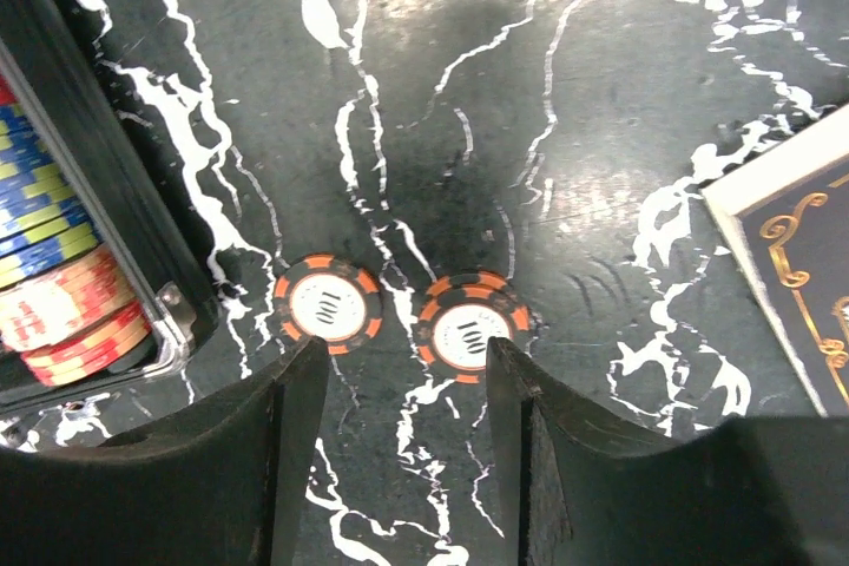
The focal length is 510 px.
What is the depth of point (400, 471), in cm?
22.4
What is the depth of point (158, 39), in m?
0.153
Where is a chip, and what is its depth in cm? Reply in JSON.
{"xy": [327, 294], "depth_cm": 18.5}
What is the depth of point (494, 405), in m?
0.120
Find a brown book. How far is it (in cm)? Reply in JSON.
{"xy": [820, 211], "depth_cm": 14.0}
